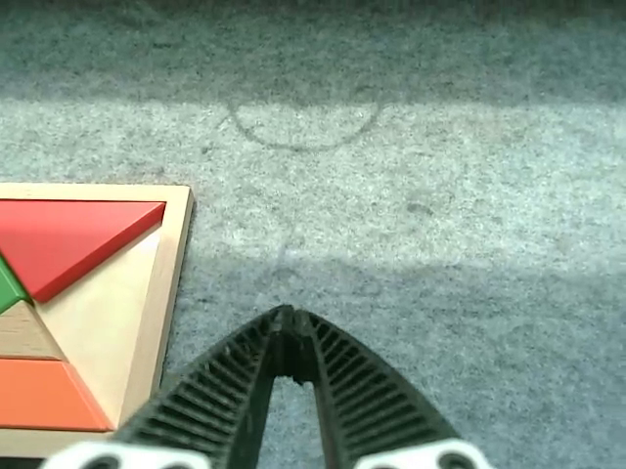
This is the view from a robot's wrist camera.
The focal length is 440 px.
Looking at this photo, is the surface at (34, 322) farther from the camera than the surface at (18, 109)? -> No
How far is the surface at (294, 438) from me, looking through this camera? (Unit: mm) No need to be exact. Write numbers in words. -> One hundred seventy-two millimetres
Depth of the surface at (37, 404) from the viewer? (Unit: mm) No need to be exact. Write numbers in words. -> One hundred sixty-nine millimetres
